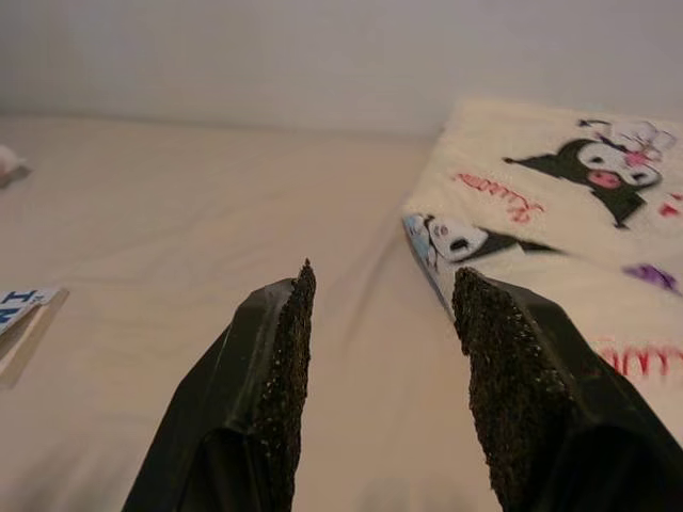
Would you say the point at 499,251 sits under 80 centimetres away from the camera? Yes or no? Yes
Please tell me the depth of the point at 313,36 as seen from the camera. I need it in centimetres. Roughly 84.6 centimetres from the viewpoint.
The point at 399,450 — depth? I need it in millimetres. Approximately 395 millimetres.
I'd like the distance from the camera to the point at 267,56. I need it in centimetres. It's about 88.4 centimetres away.
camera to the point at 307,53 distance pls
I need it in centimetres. Roughly 86.4 centimetres from the viewpoint.
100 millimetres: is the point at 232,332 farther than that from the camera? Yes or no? No
